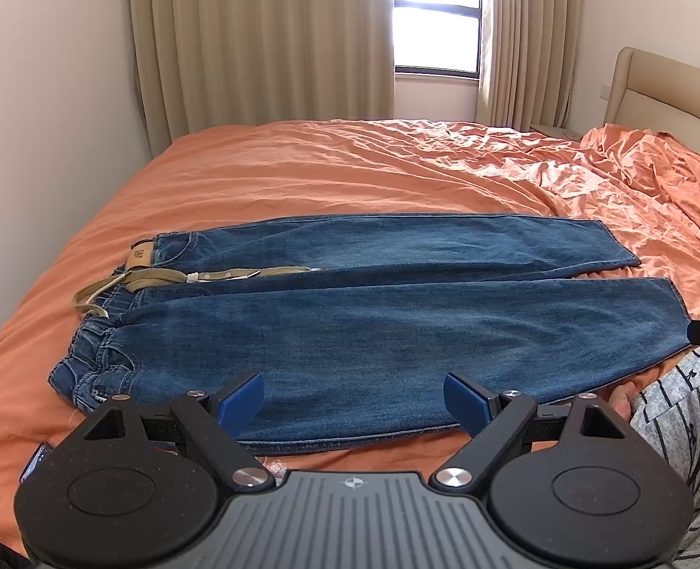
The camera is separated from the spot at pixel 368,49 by 150.5 cm.
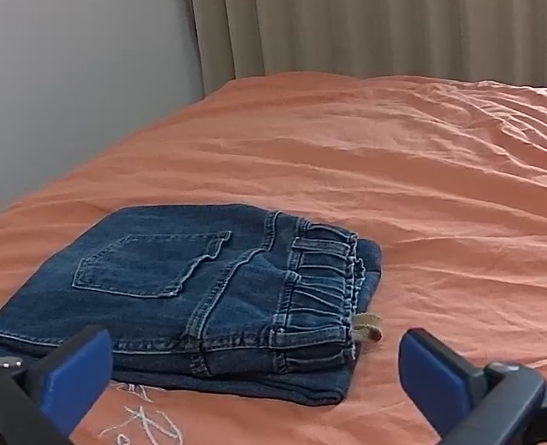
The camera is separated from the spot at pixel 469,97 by 106.8 cm.
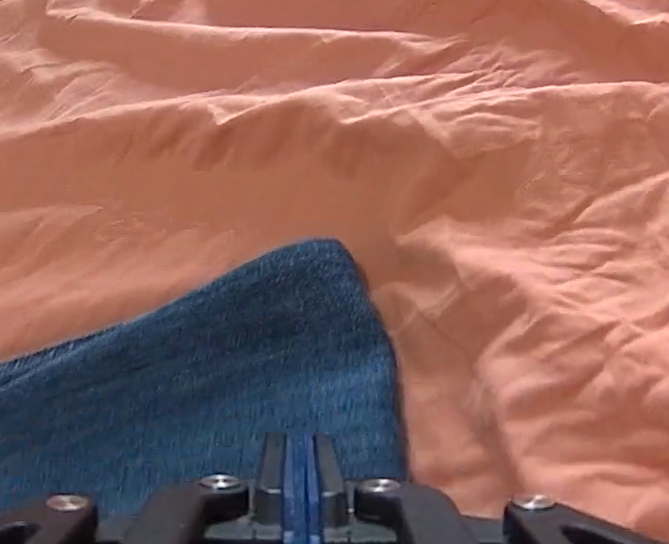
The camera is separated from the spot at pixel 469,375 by 20.5 cm.
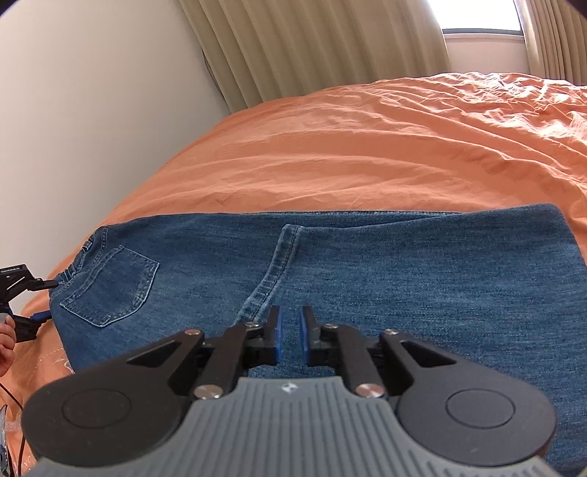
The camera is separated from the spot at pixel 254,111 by 89.9 cm.
